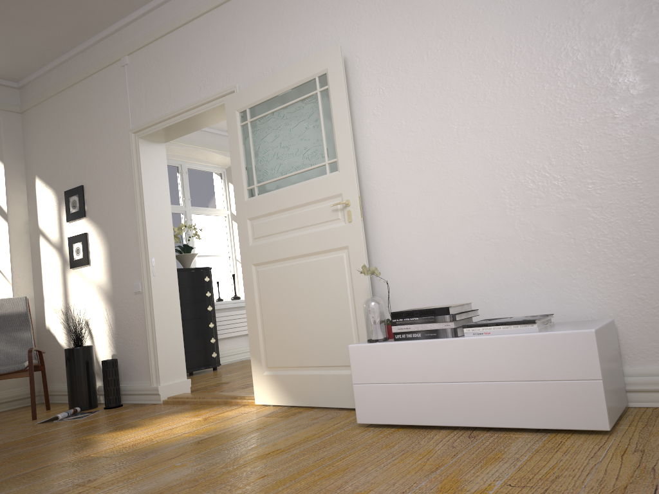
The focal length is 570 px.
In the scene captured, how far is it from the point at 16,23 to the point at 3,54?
0.65 m

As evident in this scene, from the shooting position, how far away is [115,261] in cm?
490

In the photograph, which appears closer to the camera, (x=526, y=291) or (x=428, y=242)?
(x=526, y=291)

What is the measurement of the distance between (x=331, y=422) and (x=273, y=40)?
2.55m

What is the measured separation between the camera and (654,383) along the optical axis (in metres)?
2.59

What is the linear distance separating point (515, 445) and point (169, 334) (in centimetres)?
325

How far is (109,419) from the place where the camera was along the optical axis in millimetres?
4081

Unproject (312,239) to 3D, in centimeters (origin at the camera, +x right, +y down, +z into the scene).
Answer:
(-25, -5, 355)

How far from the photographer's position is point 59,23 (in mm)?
4739

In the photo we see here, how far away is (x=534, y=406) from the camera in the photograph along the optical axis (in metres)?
2.40

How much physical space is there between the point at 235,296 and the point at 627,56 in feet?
20.8

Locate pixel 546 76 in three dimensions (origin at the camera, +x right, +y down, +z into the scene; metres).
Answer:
(0.99, -0.87, 2.90)

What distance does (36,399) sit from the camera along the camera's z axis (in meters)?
5.50

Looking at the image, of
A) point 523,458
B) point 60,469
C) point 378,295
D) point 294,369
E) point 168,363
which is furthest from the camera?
point 168,363

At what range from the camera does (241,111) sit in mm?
3983

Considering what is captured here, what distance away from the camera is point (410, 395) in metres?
2.73

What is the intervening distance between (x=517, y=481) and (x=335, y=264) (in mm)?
1814

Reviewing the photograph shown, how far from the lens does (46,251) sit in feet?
18.1

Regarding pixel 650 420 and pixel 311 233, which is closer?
pixel 650 420

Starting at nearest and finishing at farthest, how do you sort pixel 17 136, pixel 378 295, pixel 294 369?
pixel 378 295
pixel 294 369
pixel 17 136

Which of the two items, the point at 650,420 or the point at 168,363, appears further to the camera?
the point at 168,363

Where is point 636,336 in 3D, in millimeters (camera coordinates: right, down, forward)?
(1326, 413, 2663)

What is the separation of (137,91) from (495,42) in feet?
10.1
